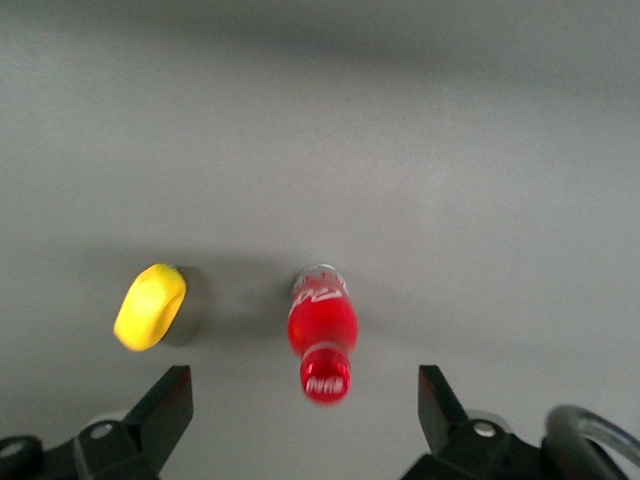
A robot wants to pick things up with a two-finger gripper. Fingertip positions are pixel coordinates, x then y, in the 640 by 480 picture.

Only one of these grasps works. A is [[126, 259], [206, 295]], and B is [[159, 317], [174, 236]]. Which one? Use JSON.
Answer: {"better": "A", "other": "finger_hits_object"}

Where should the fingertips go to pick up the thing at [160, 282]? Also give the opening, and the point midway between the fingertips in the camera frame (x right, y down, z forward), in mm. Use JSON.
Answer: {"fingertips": [[125, 287], [185, 315]], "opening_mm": 60, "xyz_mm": [-156, 56, 355]}

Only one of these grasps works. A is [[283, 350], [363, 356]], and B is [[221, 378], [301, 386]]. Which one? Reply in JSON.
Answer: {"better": "A", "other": "finger_hits_object"}

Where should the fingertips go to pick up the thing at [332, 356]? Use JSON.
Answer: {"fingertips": [[281, 361], [363, 337]]}

